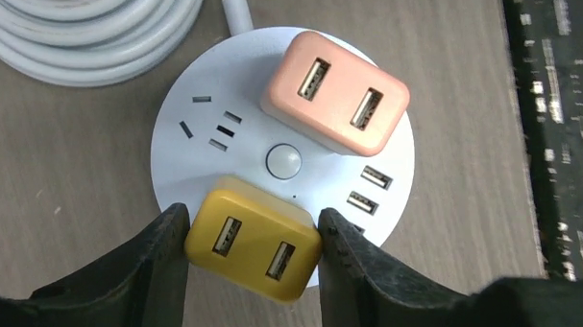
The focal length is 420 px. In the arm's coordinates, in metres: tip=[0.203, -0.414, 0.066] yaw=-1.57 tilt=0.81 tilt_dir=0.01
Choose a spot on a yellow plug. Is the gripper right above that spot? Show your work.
Yellow plug: pixel (253, 243)
Spot straight below the gripper: (250, 214)
Offset right in the image ≈ 0.001 m
Offset up in the image ≈ -0.004 m
Image right, in the arm's axes = (cos(yaw), sin(yaw)) = (cos(-1.57), sin(-1.57)) = (0.001, -1.000)
Image up, in the arm's axes = (-sin(yaw), cos(yaw)) = (1.000, 0.001)
Move = offset right × image right + offset up × image up = 0.001 × (0.001, -1.000) + (-0.004) × (1.000, 0.001) = (-0.004, -0.001) m
Goal = tip + move = (0.203, -0.414) + (-0.004, -0.001) = (0.199, -0.415) m
Distance to move = √((-0.004)² + (-0.001)²) = 0.004 m
Lined up (within 0.02 m)? 0.004 < 0.02, so yes
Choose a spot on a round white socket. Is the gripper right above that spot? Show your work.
Round white socket: pixel (219, 138)
Spot straight below the gripper: (250, 214)
Offset right in the image ≈ -0.013 m
Offset up in the image ≈ 0.027 m
Image right, in the arm's axes = (cos(yaw), sin(yaw)) = (cos(-1.57), sin(-1.57)) = (0.001, -1.000)
Image up, in the arm's axes = (-sin(yaw), cos(yaw)) = (1.000, 0.001)
Move = offset right × image right + offset up × image up = -0.013 × (0.001, -1.000) + 0.027 × (1.000, 0.001) = (0.027, 0.013) m
Goal = tip + move = (0.203, -0.414) + (0.027, 0.013) = (0.230, -0.401) m
Distance to move = √(0.027² + 0.013²) = 0.030 m
Lined up (within 0.02 m)? 0.030 ≥ 0.02, so no
